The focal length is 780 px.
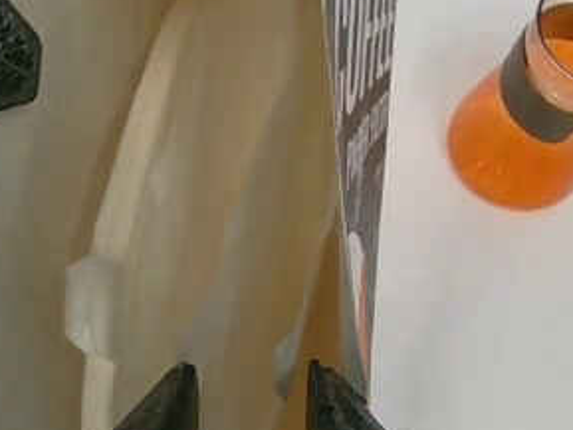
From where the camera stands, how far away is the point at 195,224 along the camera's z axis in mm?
151

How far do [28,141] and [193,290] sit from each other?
0.141 ft

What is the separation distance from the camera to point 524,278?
1.544 feet

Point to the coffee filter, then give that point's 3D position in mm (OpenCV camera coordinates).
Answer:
[163,191], at (-24, -4, 151)

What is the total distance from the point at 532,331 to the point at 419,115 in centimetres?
15.3

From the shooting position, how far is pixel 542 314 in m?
0.46

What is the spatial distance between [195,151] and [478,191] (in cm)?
36.0

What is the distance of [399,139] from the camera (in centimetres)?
49.9

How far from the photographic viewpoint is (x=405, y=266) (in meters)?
0.47

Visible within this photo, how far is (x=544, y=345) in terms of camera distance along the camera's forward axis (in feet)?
1.49

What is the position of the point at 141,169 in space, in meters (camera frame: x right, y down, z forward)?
(-0.028, -0.009, 0.150)

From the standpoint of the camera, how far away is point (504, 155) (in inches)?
17.88

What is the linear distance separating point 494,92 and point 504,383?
166mm

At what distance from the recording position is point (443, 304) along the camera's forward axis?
0.46 metres

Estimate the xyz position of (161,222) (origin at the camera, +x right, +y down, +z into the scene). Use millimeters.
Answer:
(-24, 2, 150)
